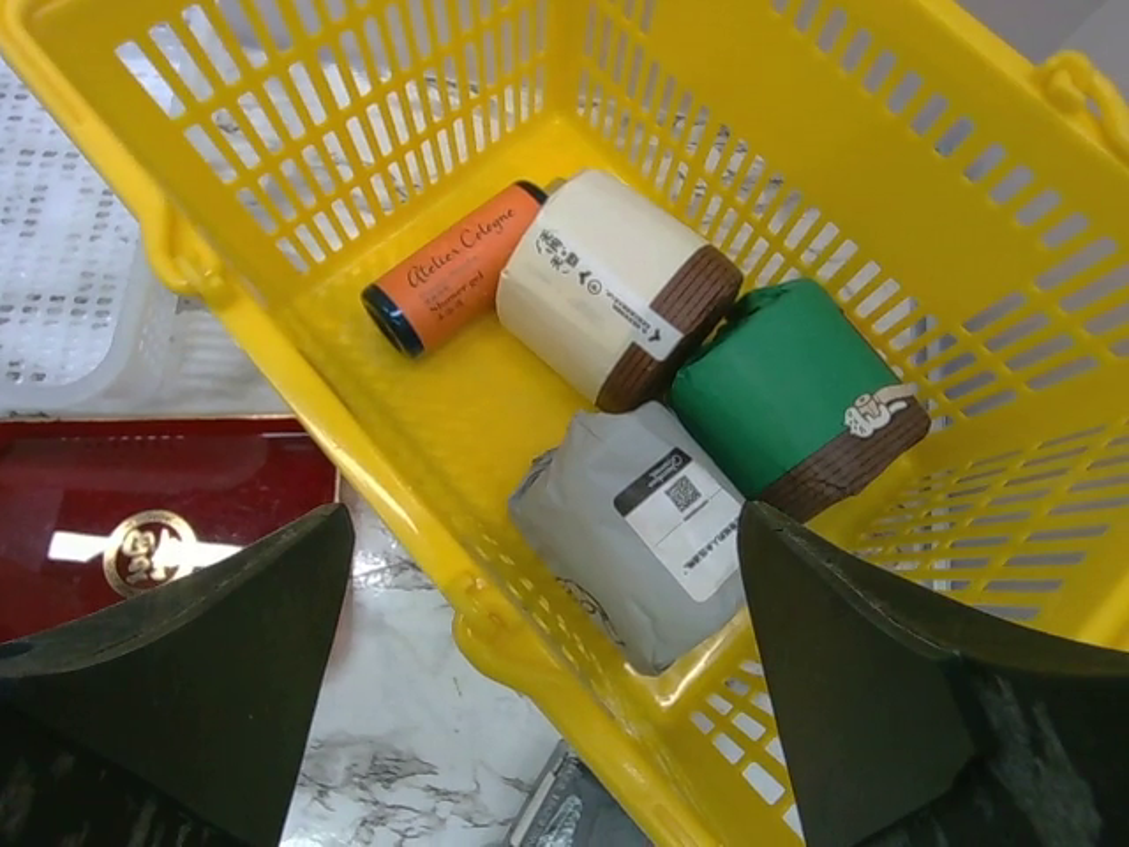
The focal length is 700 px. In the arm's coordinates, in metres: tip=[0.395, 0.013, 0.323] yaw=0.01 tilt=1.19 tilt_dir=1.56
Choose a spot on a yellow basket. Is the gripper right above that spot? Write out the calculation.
Yellow basket: at (443, 443)
Spot straight below the gripper: (530, 611)
Offset right in the image ≈ -0.059 m
Offset up in the image ≈ 0.107 m
Image right, in the arm's axes = (cos(yaw), sin(yaw)) = (cos(0.01), sin(0.01)) = (1.000, 0.010)
Image up, in the arm's axes = (-sin(yaw), cos(yaw)) = (-0.010, 1.000)
Move = offset right * image right + offset up * image up = -0.059 * (1.000, 0.010) + 0.107 * (-0.010, 1.000) = (-0.060, 0.106) m
New position = tip + move = (0.395, 0.013) + (-0.060, 0.106) = (0.335, 0.119) m
Distance to move = sqrt((-0.060)^2 + 0.106^2) = 0.122 m
Lined up (within 0.02 m)? 0.122 >= 0.02, so no
